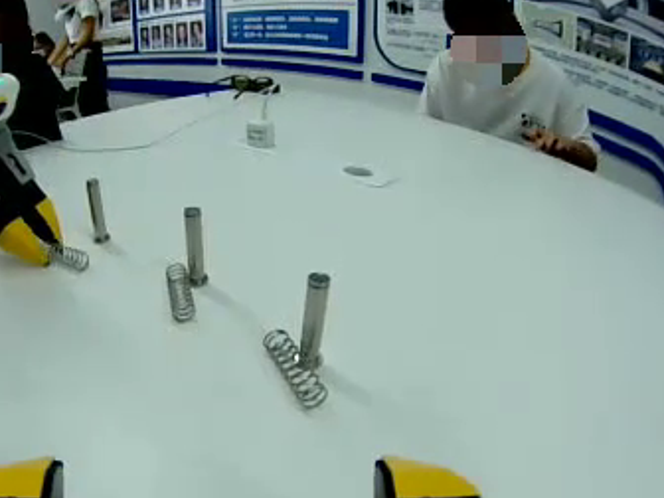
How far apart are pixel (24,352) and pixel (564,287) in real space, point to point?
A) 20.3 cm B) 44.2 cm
B
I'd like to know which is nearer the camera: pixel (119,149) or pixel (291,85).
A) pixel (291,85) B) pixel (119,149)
B
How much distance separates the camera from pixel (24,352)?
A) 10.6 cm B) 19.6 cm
B
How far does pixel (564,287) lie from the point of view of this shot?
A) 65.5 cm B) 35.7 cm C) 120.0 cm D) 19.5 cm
B
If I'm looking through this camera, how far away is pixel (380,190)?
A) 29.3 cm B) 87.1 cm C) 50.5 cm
C
